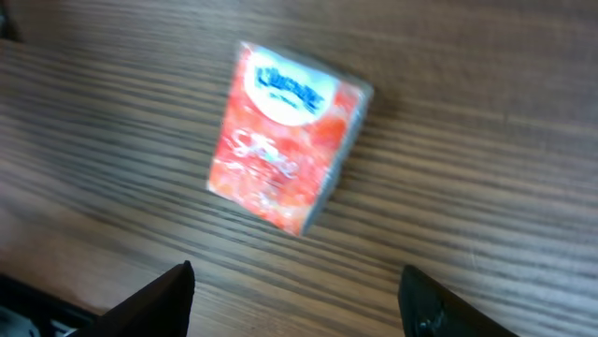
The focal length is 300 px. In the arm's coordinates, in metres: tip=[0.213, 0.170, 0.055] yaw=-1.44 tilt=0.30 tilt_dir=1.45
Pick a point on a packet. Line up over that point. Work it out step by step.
Packet: at (297, 103)
Going straight down, the gripper lands at: (327, 207)
Error right in the image: about -0.012 m
Error up in the image: about 0.048 m
Image right, in the arm's axes = (cos(yaw), sin(yaw)) = (cos(-1.44), sin(-1.44)) = (0.130, -0.991)
Image up, in the arm's axes = (-sin(yaw), cos(yaw)) = (0.991, 0.130)
Move = error right * image right + error up * image up = -0.012 * (0.130, -0.991) + 0.048 * (0.991, 0.130) = (0.046, 0.018) m
Goal = tip + move = (0.213, 0.170) + (0.046, 0.018) = (0.259, 0.188) m
Length of the move = sqrt(0.046^2 + 0.018^2) = 0.049 m
Lined up to begin with (within 0.02 m)? 0.049 >= 0.02, so no
